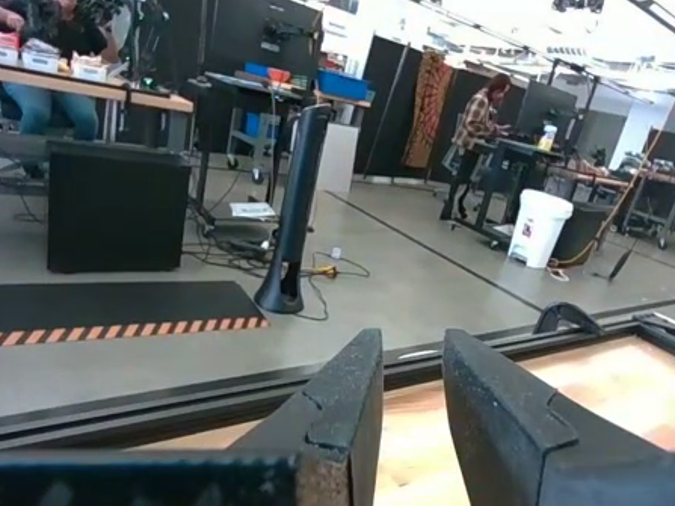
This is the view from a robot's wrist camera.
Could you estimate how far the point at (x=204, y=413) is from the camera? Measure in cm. From the viewpoint of this photo, the point at (x=204, y=413) is 36.9 cm away.
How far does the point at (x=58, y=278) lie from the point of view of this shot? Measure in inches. The depth of the point at (x=58, y=278) is 94.5 in.
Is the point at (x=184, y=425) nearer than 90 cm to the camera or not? yes
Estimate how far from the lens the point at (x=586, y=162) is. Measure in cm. Seen from the camera, the point at (x=586, y=162) lies at a depth of 480.4 cm.
